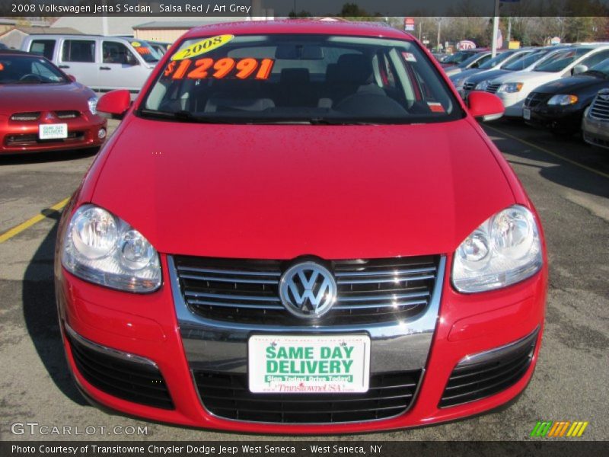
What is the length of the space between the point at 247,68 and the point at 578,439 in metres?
2.37

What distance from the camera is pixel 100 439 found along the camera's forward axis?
2342 mm

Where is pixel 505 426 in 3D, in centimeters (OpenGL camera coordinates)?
(80, -79, -245)

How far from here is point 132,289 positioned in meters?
2.03

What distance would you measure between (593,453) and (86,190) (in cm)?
214

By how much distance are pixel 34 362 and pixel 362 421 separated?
1.68m

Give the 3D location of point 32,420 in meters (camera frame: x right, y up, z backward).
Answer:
(-1.08, -0.76, -2.44)

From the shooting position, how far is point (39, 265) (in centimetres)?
414

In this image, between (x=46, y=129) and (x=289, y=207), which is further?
(x=46, y=129)

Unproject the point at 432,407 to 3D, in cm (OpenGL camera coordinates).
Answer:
(42, -59, -204)

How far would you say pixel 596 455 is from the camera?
228cm

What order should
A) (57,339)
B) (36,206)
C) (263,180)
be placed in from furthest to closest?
(36,206)
(57,339)
(263,180)

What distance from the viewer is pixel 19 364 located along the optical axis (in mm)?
2855

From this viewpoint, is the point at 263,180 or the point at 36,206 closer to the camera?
the point at 263,180

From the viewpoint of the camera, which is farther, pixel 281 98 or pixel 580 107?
pixel 580 107

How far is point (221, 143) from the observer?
8.63ft

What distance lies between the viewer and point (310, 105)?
3086 mm

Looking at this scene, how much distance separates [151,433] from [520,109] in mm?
11158

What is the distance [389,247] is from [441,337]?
328 mm

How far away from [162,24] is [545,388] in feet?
181

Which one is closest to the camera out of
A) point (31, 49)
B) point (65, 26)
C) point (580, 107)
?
point (580, 107)

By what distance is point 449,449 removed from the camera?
2311mm

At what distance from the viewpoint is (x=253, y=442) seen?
232 cm
